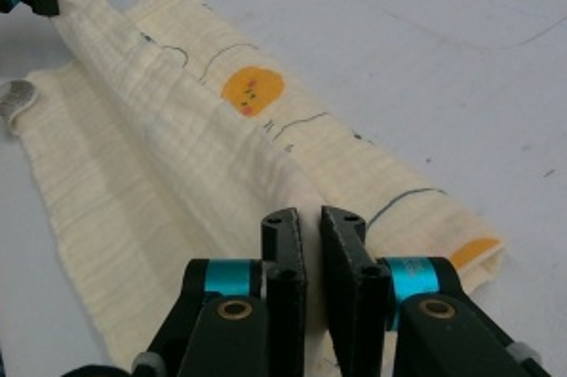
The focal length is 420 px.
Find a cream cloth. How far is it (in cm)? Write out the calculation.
Pixel: (181, 141)
Edge pixels: (110, 353), (309, 97)
Apparent size = √((309 − 110)² + (353 − 97)²) = 324 px
Actual size ≈ 13.6 cm
Distance = focal length × actual size ÷ apparent size = 420 × 13.6 ÷ 324 = 17.6 cm
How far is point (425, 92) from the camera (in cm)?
19.3
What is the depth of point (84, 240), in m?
0.199
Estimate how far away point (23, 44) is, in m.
0.337
